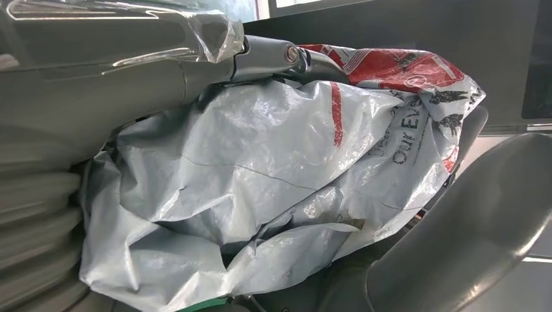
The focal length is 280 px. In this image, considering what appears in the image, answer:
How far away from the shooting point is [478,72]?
0.973 ft
